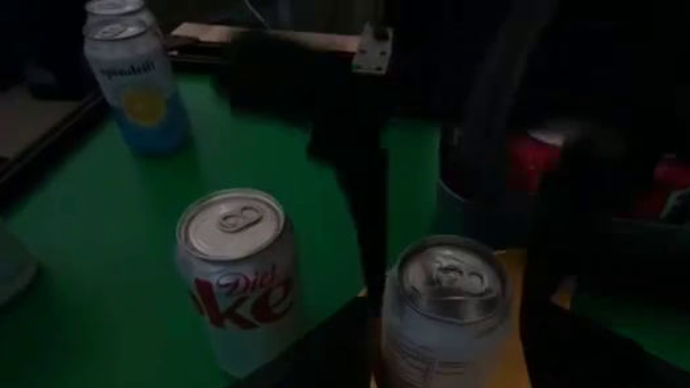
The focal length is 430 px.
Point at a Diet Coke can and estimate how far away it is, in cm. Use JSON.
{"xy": [235, 285], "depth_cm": 21.3}
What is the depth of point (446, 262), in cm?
20.3
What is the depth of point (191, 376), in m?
0.292
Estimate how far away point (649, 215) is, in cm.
31.0
